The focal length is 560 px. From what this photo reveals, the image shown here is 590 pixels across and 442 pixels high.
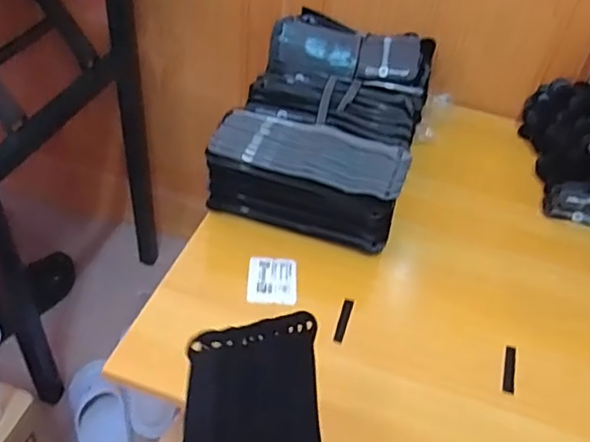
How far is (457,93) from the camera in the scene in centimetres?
87.3

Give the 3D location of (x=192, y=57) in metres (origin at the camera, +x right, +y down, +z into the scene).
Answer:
(-0.180, -0.286, 0.987)

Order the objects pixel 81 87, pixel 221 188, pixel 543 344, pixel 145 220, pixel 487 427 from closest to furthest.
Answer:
pixel 487 427, pixel 543 344, pixel 221 188, pixel 81 87, pixel 145 220

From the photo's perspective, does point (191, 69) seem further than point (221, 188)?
Yes

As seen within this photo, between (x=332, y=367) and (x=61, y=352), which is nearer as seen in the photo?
(x=332, y=367)

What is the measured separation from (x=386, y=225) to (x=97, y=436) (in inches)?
25.60

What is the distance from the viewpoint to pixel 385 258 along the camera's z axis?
611 mm

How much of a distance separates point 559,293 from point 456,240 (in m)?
0.121

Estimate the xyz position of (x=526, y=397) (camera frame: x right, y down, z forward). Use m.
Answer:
(0.212, 0.161, 0.515)

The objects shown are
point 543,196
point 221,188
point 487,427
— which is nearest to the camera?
point 487,427

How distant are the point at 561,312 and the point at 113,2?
2.412ft

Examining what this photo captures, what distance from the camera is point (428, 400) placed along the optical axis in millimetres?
512

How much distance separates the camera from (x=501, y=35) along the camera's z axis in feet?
2.623

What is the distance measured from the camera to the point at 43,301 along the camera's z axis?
111.9 cm

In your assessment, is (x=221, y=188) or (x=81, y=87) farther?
(x=81, y=87)

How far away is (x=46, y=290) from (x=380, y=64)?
2.608 feet

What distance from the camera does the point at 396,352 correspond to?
537mm

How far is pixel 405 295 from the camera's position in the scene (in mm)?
581

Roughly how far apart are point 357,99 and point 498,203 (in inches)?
8.64

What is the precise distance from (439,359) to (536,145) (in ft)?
1.284

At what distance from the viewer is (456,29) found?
0.811m

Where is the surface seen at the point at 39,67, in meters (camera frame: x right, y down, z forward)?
(-0.540, -0.324, 1.191)

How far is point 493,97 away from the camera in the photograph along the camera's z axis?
86.2cm
